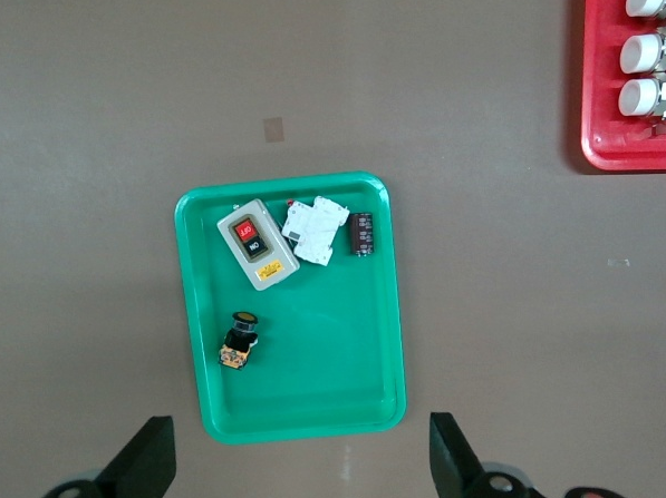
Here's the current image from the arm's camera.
**Question:** Quick check: how far is the grey switch box at pixel (254,246) from the green tray at pixel (306,377)? Tell me briefly.
**Answer:** roughly 0.19 m

**Question:** In three-dimensional space, how far apart are the point at (279,77) and the point at (315,77)? Tell me briefly.
**Answer:** Approximately 0.04 m.

**Question:** Measure how far the point at (132,152) and the point at (469,283) are from each other. Answer in a sentence.
**Answer:** It comes to 0.46 m.

